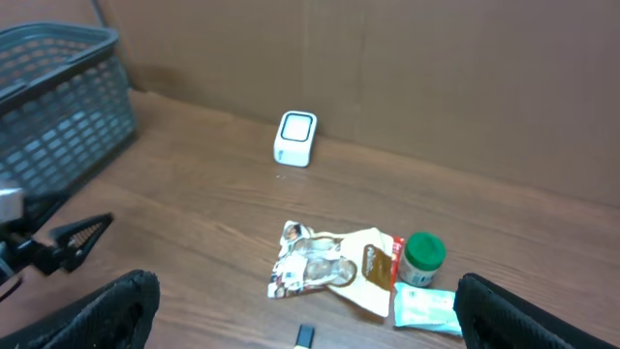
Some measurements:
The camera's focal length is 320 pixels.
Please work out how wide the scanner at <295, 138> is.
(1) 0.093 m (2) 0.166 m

(1)

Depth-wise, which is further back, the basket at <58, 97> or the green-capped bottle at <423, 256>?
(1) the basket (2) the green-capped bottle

(1)

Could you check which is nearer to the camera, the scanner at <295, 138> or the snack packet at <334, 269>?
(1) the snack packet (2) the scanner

(1)

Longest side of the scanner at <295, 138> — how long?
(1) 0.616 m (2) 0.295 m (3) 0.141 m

(3)

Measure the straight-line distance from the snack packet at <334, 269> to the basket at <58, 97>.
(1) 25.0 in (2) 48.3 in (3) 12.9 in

(1)

